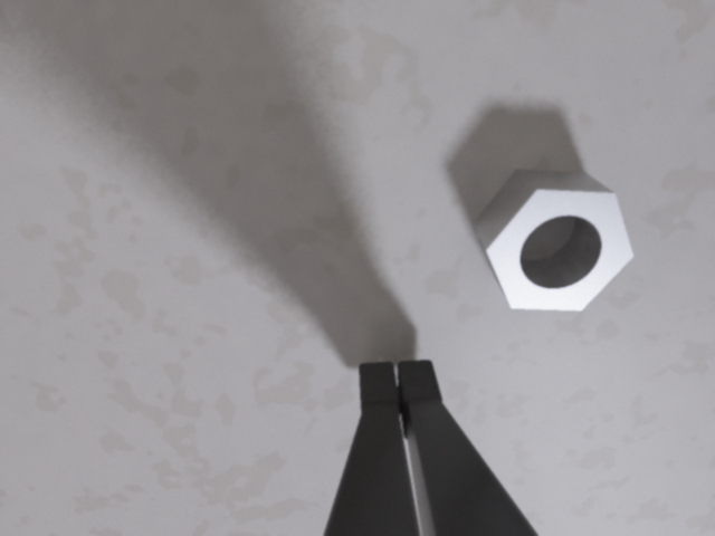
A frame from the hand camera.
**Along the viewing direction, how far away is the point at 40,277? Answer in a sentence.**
The camera is 11.9 centimeters from the point at 40,277.

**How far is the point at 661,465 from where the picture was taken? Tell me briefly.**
Maybe 15.2 centimeters.

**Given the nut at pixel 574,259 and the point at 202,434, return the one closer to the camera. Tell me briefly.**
Looks like the nut at pixel 574,259.

